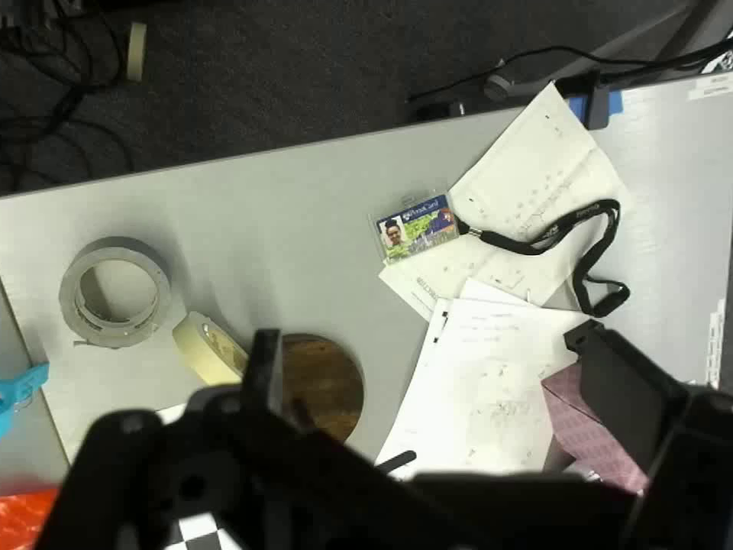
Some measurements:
| the card near (419, 228) grip opening | 53mm |
| estimated depth of the card near (419, 228) | 637mm |
| the lanyard near (548, 239) distance from viewpoint | 684mm |
| the card near (419, 228) long side | 88mm |
